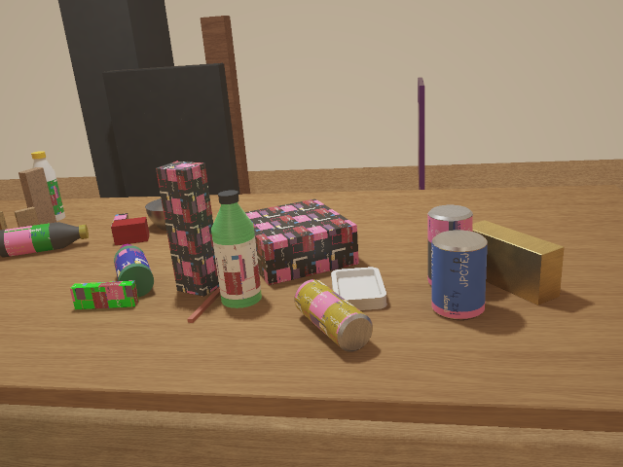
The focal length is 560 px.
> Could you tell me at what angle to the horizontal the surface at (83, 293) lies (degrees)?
89
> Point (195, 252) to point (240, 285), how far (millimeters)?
97
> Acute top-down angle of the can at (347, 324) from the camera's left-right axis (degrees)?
63
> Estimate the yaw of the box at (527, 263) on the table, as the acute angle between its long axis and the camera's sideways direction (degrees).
61
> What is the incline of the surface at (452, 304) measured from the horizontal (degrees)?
90
